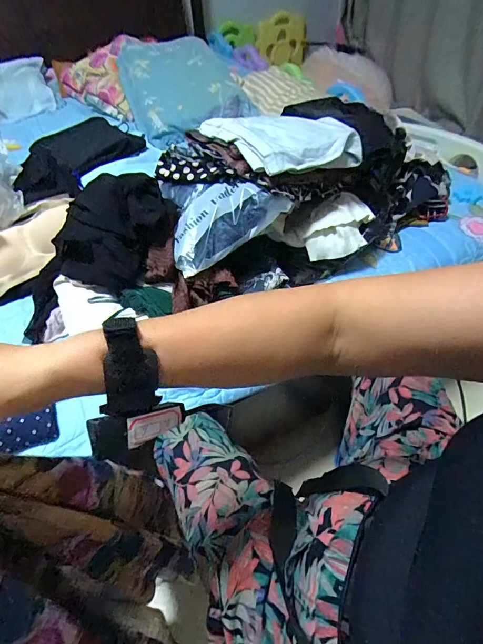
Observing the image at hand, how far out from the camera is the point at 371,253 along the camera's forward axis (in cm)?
80.8

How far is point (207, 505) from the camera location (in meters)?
0.491

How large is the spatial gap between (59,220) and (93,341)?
2.385 ft

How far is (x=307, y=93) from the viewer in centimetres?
131.0

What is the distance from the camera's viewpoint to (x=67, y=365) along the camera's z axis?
235 mm

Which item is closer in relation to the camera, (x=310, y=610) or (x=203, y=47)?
(x=310, y=610)

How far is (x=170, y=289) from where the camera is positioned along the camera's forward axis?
2.265 feet

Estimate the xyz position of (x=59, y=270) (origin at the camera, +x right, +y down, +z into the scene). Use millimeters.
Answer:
(-358, -102, 717)

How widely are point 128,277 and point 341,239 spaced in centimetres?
43.4

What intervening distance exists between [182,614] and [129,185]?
92.5cm

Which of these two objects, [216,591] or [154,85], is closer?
[216,591]

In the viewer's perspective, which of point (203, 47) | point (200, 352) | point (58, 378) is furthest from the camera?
point (203, 47)

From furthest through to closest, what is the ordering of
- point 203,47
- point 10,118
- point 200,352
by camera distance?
1. point 10,118
2. point 203,47
3. point 200,352

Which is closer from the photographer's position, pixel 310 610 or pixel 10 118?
pixel 310 610

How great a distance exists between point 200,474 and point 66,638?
22.5 centimetres

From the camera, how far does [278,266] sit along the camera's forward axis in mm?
754

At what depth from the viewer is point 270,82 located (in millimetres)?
1376

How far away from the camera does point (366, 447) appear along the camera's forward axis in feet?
1.888

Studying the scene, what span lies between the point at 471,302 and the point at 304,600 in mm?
312

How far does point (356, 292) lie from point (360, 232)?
53.5cm

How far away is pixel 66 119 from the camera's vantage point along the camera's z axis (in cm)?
154.2

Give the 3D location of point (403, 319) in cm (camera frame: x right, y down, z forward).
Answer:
(11.3, -0.2, 25.5)

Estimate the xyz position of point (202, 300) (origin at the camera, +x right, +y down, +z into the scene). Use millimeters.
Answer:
(-72, -39, 671)
